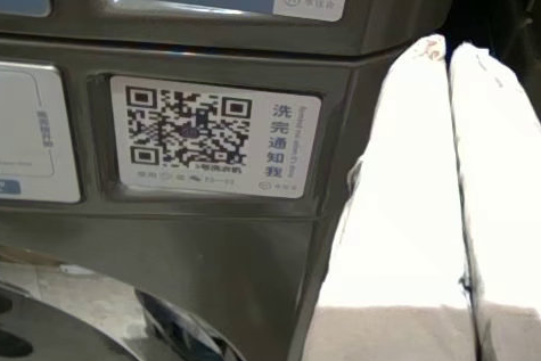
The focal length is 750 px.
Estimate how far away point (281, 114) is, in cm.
36.9
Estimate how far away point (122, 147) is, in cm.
37.9
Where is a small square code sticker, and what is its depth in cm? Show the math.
Location: (208, 139)
Edges: (115, 130), (313, 149)
Size in the image = sqrt((313 - 115)**2 + (149 - 130)**2) = 199 px
True size ~ 9.9 cm
Distance = focal length * true size / size in the image = 750 * 9.9 / 199 = 37.3 cm
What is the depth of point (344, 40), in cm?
33.4
